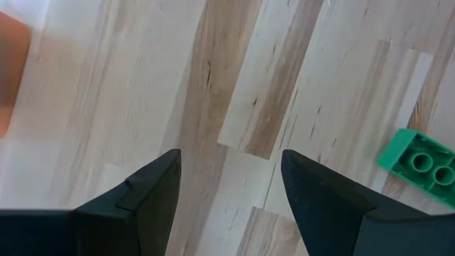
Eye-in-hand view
For alignment with the green block at x=415, y=157, what lateral step should the arm take?
1. right 12.8 centimeters
2. left 12.8 centimeters
1.
gripper pushed 8 centimeters where it points... still short of the green block at x=415, y=157?
1. No
2. Yes
1.
